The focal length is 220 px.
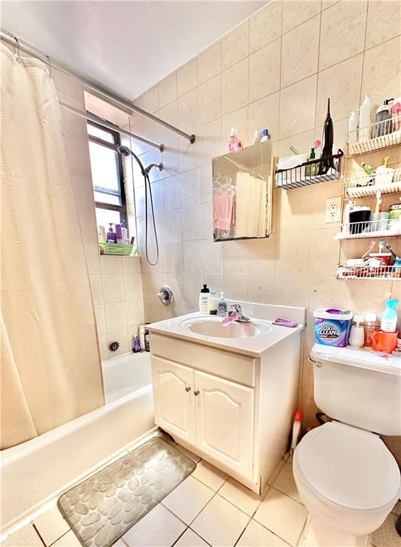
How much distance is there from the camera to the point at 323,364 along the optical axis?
1043mm

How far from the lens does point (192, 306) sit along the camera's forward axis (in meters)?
1.77

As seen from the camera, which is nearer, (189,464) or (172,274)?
(189,464)

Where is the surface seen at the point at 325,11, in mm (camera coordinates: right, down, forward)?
(596, -1245, 1060)

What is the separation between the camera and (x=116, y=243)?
1940 mm

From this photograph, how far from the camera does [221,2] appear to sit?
121 centimetres

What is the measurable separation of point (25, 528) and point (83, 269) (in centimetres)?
117

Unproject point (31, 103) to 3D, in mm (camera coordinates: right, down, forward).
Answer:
(-807, -812, 1065)

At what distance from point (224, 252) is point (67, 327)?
3.41 feet

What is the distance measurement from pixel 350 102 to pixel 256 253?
84cm

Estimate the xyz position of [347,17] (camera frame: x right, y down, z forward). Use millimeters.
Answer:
(672, -1167, 1016)

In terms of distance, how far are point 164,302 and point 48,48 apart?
1899mm

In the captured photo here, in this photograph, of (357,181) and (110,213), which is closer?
(357,181)

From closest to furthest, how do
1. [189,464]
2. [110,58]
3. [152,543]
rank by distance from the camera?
[152,543], [189,464], [110,58]

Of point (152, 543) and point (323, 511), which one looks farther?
point (152, 543)

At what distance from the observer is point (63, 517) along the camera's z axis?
101 cm

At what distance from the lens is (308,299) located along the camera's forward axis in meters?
1.24

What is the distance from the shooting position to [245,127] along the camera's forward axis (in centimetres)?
137

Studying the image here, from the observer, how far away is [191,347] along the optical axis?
1.14 m

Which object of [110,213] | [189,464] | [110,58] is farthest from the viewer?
[110,213]

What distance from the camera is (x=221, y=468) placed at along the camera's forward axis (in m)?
1.19

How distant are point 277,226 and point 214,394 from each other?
0.97m

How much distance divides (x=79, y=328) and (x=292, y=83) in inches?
68.9
